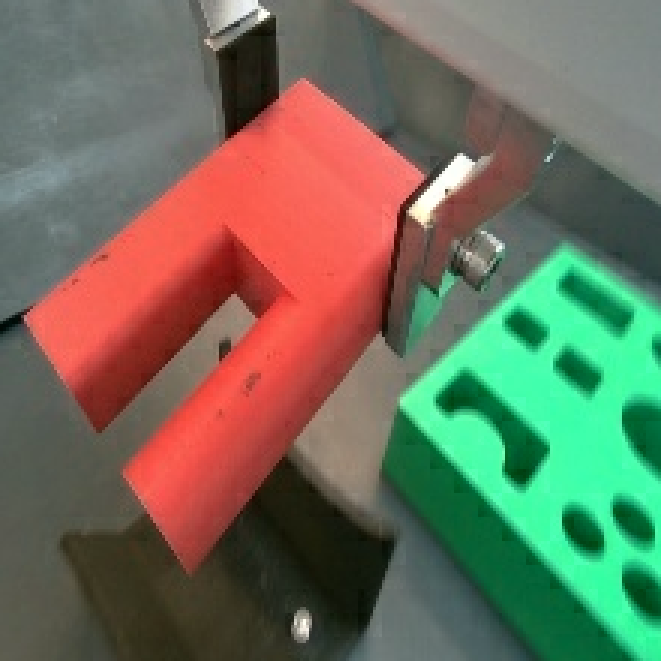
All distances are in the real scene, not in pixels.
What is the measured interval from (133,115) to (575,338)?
1.268ft

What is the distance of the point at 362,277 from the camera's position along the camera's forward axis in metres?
0.127

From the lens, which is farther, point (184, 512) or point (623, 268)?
point (623, 268)

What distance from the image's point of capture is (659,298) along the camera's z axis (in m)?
0.479

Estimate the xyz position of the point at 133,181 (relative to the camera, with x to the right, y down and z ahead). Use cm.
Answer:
(-17.3, -9.8, 40.0)

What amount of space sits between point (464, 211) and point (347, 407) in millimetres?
242

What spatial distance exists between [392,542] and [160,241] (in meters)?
0.142

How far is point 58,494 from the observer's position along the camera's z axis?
0.269 meters

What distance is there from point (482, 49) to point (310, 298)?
0.062 metres

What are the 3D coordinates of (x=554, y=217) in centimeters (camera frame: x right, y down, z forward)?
(25.0, -9.5, 53.9)

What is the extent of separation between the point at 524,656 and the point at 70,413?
0.970 feet

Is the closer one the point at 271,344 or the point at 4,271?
the point at 271,344

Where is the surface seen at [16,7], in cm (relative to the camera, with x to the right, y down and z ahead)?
(-25.5, -19.7, 36.0)

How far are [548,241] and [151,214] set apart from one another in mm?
483

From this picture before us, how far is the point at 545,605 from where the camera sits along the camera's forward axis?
24.6 centimetres

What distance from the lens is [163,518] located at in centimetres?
10.0

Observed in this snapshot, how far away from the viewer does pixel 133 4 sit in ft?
1.387

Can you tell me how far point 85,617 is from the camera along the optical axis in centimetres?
23.4

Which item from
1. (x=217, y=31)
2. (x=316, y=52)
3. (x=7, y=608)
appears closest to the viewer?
(x=217, y=31)

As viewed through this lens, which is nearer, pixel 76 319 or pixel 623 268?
pixel 76 319

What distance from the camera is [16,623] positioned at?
227mm

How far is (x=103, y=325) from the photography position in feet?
0.376

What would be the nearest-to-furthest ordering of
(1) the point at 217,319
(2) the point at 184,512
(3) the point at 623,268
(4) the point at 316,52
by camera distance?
(2) the point at 184,512
(1) the point at 217,319
(3) the point at 623,268
(4) the point at 316,52
